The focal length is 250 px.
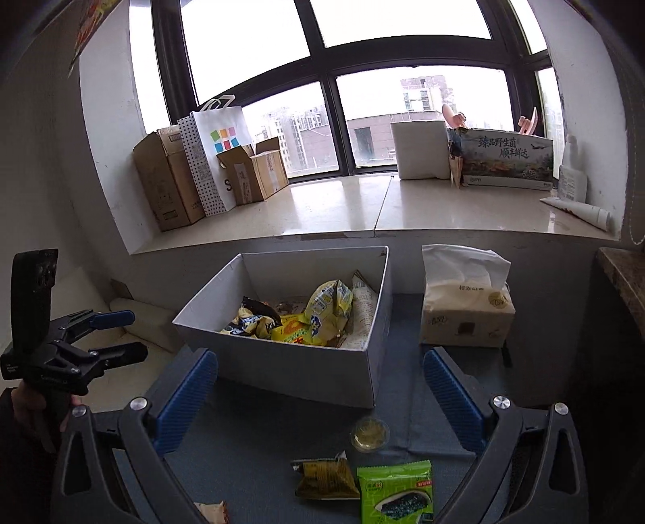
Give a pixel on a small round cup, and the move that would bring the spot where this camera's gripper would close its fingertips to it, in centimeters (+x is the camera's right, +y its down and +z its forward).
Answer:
(369,434), offset (6.0, 14.7, 11.8)

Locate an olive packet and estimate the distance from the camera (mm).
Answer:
(325, 480), 187 mm

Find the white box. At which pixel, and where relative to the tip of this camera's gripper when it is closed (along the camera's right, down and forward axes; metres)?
[281, 374], offset (-0.045, 0.081, 0.157)

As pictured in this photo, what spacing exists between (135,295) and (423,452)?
4.102ft

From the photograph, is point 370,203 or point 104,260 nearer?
point 370,203

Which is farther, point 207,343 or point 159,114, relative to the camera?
point 159,114

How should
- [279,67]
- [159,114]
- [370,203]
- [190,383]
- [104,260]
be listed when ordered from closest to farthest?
1. [190,383]
2. [370,203]
3. [279,67]
4. [159,114]
5. [104,260]

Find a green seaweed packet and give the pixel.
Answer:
(396, 498)

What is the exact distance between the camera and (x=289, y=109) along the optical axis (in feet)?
2.708

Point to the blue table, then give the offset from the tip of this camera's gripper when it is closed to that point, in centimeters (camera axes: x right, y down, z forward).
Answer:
(258,451), offset (-7.5, 18.1, 12.2)

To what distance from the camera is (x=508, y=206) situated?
389mm

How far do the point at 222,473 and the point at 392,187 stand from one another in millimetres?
709

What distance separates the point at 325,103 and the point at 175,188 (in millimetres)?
627

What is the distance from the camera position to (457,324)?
0.292m

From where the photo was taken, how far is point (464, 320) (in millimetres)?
284

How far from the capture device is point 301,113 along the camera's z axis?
2.708 feet

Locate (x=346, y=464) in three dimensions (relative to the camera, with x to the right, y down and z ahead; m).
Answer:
(0.031, 0.196, 0.208)

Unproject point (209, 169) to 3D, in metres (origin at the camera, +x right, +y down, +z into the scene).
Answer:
(-0.369, -0.376, 0.733)

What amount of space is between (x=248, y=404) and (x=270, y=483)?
127 millimetres

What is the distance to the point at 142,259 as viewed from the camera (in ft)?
2.425

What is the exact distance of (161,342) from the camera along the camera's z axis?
848 millimetres

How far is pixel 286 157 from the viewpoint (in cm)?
95.5
